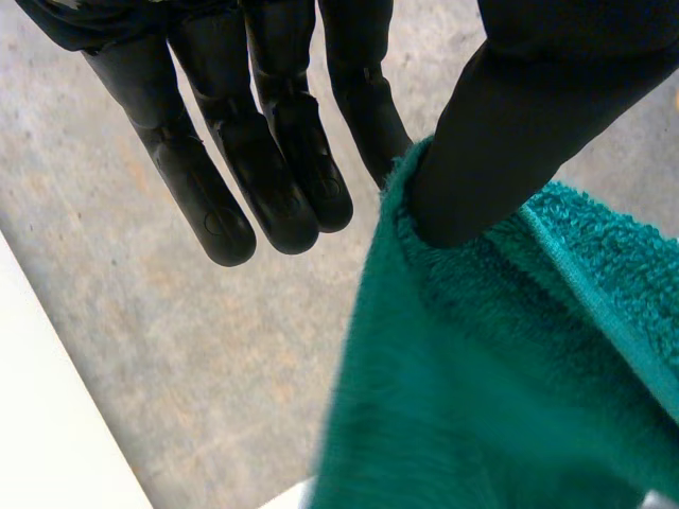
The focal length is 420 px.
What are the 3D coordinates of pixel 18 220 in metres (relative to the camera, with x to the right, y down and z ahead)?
(-0.510, -0.060, 0.654)

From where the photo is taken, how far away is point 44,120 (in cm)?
67.0

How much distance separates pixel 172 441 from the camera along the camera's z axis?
2.197 feet

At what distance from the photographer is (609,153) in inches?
33.58

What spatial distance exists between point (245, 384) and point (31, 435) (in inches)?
11.58

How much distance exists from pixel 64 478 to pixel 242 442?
25.9cm

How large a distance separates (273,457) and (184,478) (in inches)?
5.69

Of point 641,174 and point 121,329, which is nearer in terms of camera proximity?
point 121,329

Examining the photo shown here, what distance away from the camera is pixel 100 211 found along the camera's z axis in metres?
0.675

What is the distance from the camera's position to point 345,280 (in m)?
0.738

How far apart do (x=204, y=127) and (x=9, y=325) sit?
16.16 inches

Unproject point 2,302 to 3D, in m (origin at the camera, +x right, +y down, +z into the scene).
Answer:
(-0.463, 0.061, 0.565)

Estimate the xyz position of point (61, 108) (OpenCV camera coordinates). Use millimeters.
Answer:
(-458, -245, 676)

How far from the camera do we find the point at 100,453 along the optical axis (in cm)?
59.1

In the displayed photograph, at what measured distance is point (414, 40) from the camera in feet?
2.603

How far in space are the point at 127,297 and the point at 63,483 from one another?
0.274 meters

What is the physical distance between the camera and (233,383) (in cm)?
69.3

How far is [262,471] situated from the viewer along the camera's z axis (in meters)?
0.691

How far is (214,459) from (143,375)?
0.180 meters

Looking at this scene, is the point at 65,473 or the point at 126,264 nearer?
the point at 65,473

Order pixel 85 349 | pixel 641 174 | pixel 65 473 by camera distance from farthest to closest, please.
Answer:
pixel 641 174, pixel 85 349, pixel 65 473

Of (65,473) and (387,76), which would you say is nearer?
(65,473)

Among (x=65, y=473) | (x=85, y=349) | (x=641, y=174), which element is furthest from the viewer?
(x=641, y=174)
